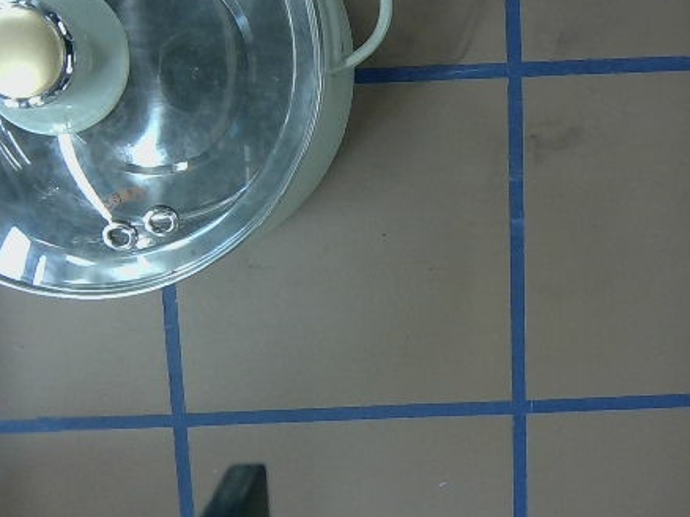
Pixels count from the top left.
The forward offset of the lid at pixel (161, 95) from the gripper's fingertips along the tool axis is 22.5 centimetres.
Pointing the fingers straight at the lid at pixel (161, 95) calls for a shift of 15.1 centimetres left and 9.5 centimetres up.
